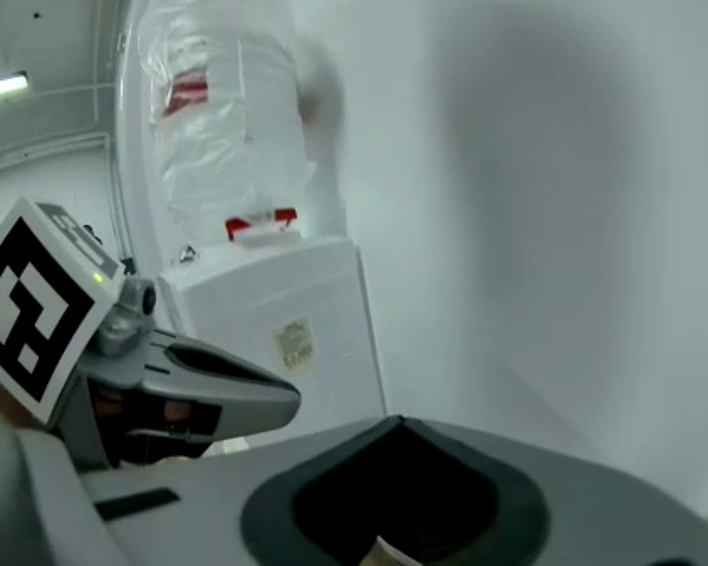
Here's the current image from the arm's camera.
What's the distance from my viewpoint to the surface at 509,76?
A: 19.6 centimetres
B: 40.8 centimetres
A
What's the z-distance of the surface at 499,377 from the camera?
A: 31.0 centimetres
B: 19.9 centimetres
A
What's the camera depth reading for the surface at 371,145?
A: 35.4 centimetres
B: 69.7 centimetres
A
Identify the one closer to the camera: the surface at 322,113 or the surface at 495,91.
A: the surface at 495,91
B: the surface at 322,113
A
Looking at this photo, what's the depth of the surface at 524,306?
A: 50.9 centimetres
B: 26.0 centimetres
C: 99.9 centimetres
B
